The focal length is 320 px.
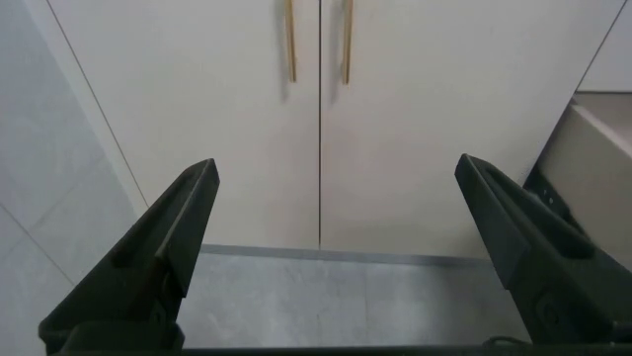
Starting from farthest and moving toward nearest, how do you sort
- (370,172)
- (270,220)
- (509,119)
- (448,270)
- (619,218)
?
(448,270), (270,220), (370,172), (509,119), (619,218)

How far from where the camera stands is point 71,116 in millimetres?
550

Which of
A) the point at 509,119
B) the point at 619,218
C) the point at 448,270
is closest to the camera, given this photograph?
the point at 619,218

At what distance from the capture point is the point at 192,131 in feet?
1.906

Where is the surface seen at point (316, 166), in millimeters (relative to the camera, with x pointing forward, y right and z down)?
(614, 3, -30)

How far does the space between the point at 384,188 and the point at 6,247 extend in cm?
62.2

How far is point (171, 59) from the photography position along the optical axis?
496 millimetres

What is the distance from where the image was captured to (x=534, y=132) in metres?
0.526

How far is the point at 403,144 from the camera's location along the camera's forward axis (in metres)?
0.565

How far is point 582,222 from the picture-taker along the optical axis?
0.483 meters

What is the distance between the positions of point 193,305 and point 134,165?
0.371 metres

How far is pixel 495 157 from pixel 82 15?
2.306ft

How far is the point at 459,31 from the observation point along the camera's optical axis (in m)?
0.435

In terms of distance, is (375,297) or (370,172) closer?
(370,172)

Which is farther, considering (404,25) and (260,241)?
(260,241)

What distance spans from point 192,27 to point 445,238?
2.115 feet

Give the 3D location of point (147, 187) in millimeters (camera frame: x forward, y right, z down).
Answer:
(684, -360, 11)

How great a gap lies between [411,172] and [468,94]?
0.172 m

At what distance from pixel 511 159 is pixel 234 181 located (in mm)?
524

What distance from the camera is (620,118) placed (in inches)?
19.85

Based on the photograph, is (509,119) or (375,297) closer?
(509,119)

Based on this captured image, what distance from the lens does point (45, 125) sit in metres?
0.506

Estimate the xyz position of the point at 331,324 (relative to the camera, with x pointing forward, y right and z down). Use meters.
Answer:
(0.751, 0.039, 0.335)
